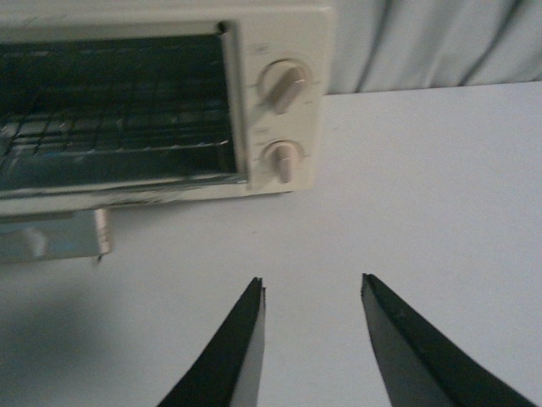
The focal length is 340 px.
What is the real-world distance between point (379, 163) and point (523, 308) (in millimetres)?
210

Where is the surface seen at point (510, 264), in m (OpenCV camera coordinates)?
(0.239, 0.057, 0.334)

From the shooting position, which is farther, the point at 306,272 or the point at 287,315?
the point at 306,272

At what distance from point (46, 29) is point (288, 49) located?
148 mm

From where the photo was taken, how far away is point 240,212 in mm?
367

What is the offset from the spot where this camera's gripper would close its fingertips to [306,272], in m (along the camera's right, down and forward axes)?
(0.026, 0.040, 0.225)

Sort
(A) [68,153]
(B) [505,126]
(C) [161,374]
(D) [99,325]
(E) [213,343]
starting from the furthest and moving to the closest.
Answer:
(B) [505,126] > (A) [68,153] > (D) [99,325] > (C) [161,374] > (E) [213,343]

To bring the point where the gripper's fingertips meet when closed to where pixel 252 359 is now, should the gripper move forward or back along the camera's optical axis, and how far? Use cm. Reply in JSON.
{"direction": "back", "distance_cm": 2.2}

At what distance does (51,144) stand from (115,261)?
0.495 ft

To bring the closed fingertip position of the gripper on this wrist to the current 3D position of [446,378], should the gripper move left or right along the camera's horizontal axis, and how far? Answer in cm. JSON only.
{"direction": "right", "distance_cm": 2.4}

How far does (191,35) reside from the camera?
0.215 meters

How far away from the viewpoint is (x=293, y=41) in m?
0.223

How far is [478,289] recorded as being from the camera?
0.317m

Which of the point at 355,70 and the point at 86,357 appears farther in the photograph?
the point at 355,70

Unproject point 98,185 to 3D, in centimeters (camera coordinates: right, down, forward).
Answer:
(-16.4, -2.1, 31.9)

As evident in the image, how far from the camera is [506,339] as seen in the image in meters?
0.289

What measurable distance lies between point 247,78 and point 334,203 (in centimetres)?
18.6

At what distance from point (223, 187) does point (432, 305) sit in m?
0.224

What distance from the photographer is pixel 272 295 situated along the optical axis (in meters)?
0.310

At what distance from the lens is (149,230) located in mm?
349

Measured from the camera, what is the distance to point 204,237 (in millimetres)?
346

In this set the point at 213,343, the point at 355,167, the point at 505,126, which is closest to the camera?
the point at 213,343

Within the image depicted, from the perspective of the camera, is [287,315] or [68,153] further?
[68,153]

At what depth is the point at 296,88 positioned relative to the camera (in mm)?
238

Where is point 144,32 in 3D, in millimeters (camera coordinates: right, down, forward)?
(-79, -108, 207)

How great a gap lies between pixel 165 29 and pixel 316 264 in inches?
9.22

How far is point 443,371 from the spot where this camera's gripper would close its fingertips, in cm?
4.6
